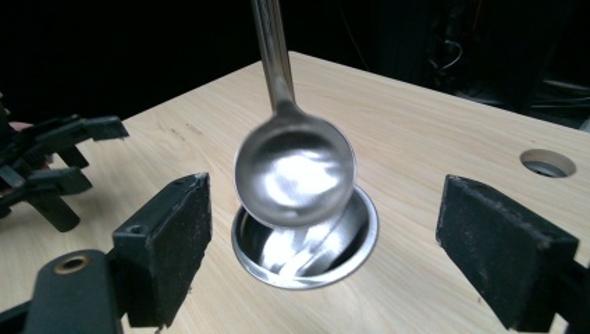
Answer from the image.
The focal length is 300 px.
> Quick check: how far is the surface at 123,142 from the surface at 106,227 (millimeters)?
About 185 mm
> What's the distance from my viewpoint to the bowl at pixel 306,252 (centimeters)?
About 27.9 cm
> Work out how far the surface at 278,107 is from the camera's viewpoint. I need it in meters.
About 0.220 m
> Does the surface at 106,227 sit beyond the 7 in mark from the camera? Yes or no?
Yes
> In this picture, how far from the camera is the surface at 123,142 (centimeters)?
About 48.2 cm
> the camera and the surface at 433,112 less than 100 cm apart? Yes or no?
Yes
